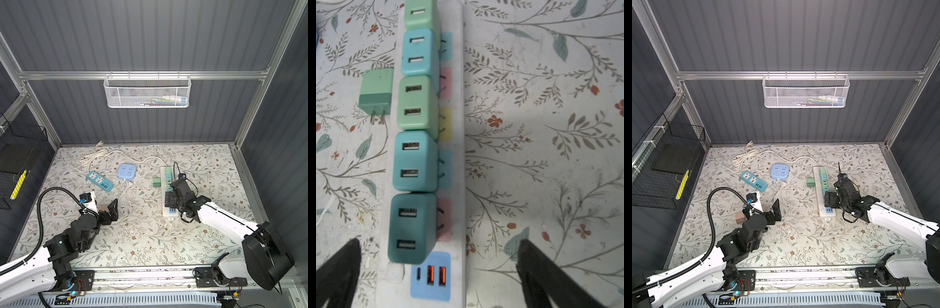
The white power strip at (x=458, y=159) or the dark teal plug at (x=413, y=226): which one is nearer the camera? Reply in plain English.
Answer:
I'd say the dark teal plug.
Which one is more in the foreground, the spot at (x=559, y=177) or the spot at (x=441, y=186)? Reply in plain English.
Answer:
Looks like the spot at (x=441, y=186).
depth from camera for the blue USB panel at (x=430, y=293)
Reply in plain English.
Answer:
13.8 cm.
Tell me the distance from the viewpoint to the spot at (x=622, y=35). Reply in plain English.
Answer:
Maybe 22.1 cm.
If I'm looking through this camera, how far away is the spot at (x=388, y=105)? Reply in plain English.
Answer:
I'd estimate 17.8 cm.
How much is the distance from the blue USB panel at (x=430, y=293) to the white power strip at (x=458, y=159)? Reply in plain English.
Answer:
Looks like 10.4 cm.
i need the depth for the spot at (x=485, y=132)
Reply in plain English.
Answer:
Its depth is about 19.9 cm.
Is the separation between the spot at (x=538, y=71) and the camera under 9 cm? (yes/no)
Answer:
no
